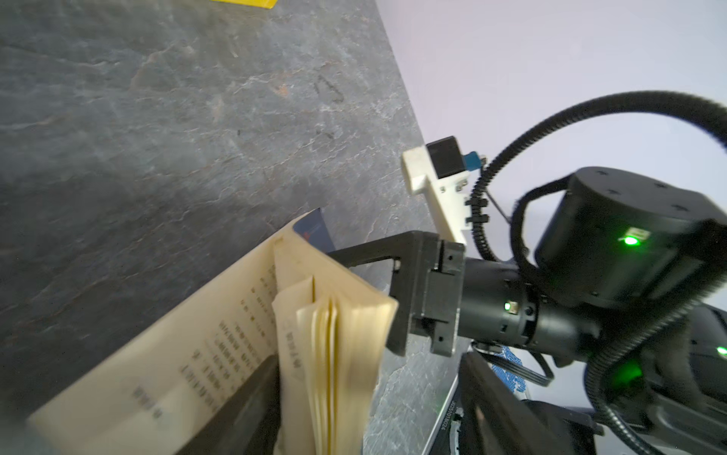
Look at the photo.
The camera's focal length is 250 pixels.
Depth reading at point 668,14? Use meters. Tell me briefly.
Close to 0.35 m.
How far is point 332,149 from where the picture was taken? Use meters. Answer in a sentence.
The depth is 0.30 m.
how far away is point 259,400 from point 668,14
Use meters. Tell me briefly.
Best guess: 0.62 m.
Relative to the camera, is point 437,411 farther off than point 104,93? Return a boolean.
True
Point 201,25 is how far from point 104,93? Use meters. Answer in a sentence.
I get 0.10 m.
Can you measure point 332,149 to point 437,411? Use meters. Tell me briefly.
Around 0.33 m.
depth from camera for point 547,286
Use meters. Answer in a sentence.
I'd estimate 0.16 m.
